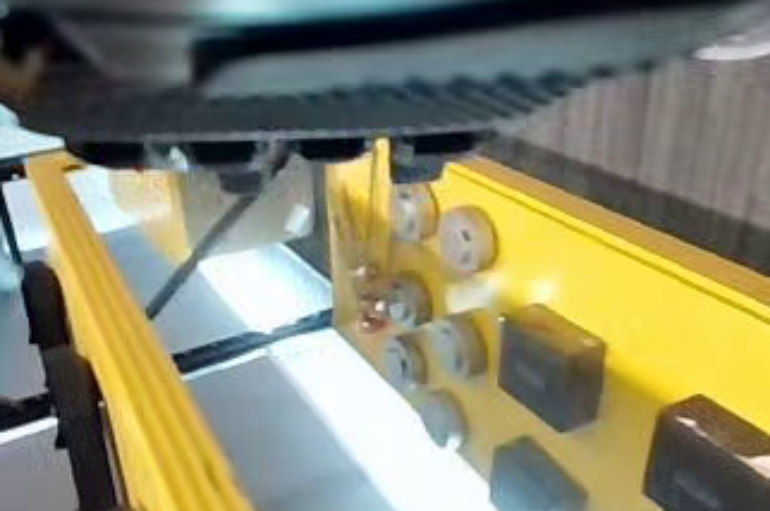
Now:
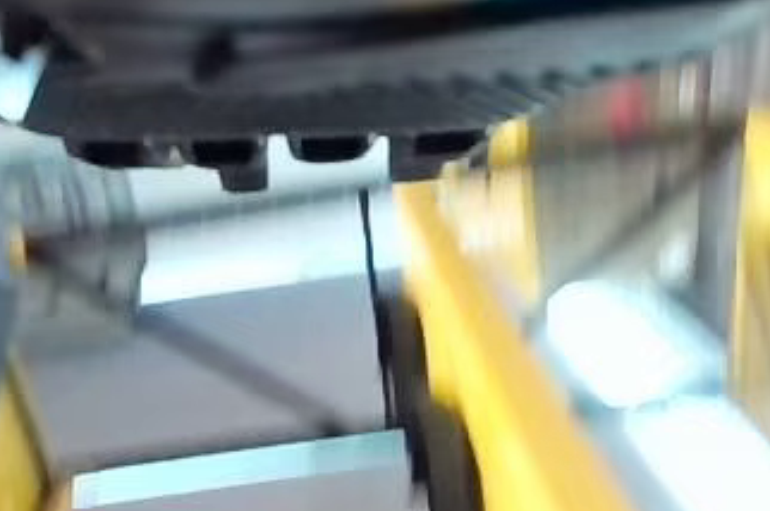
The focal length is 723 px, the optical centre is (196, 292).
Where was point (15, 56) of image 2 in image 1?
on the gripper
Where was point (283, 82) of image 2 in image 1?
on the gripper
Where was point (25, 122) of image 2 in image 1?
on the gripper
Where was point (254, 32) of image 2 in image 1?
on the gripper
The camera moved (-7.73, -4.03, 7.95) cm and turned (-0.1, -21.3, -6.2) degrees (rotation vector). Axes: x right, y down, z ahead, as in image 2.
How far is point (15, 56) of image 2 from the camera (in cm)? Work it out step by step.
In image 1: it moves with the camera, so can't triangulate
Estimated depth ~ 5.7 cm
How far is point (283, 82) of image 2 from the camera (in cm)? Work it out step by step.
In image 1: it moves with the camera, so can't triangulate
Estimated depth ~ 6.0 cm
